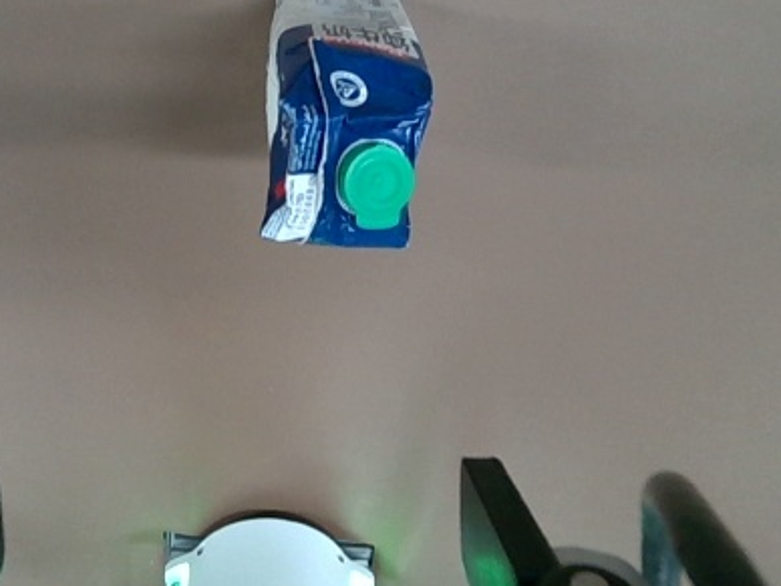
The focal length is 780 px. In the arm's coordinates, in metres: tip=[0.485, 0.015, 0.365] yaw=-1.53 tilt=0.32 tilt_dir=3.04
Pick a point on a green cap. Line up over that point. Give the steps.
Green cap: pixel (373, 176)
Spot straight below the gripper: (272, 140)
Gap right in the image ≈ 0.043 m
Gap up in the image ≈ -0.009 m
Image right, in the arm's axes = (cos(yaw), sin(yaw)) = (cos(-1.53), sin(-1.53)) = (0.041, -0.999)
Image up, in the arm's axes = (-sin(yaw), cos(yaw)) = (0.999, 0.041)
Move = gap right × image right + gap up × image up = 0.043 × (0.041, -0.999) + (-0.009) × (0.999, 0.041) = (-0.007, -0.043) m
New position = tip + move = (0.485, 0.015) + (-0.007, -0.043) = (0.478, -0.028) m
Distance to move = √((-0.007)² + (-0.043)²) = 0.044 m
Lined up already (within 0.02 m)? 0.044 ≥ 0.02, so no
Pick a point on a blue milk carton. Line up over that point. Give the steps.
Blue milk carton: pixel (351, 93)
Spot straight below the gripper: (272, 140)
Gap right in the image ≈ 0.033 m
Gap up in the image ≈ 0.021 m
Image right, in the arm's axes = (cos(yaw), sin(yaw)) = (cos(-1.53), sin(-1.53)) = (0.041, -0.999)
Image up, in the arm's axes = (-sin(yaw), cos(yaw)) = (0.999, 0.041)
Move = gap right × image right + gap up × image up = 0.033 × (0.041, -0.999) + 0.021 × (0.999, 0.041) = (0.022, -0.032) m
New position = tip + move = (0.485, 0.015) + (0.022, -0.032) = (0.507, -0.017) m
Distance to move = √(0.022² + (-0.032)²) = 0.039 m
Lined up already (within 0.02 m)? 0.039 ≥ 0.02, so no
